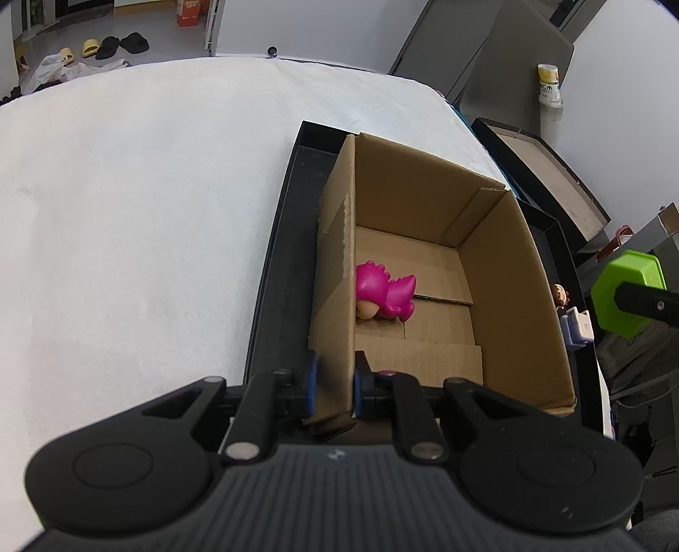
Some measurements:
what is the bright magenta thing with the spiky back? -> It's a small toy figure that looks like a dinosaur.
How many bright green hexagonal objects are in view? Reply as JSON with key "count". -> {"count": 1}
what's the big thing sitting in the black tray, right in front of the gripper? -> It's an open cardboard box.
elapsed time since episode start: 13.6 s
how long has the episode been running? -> It has been running for 13.6 s.
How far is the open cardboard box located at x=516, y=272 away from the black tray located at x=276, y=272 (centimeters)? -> The black tray located at x=276, y=272 lies at a distance from the open cardboard box located at x=516, y=272 of about 19.5 centimetres.
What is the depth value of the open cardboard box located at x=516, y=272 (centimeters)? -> The camera sees the open cardboard box located at x=516, y=272 at a depth of 22.4 centimetres.
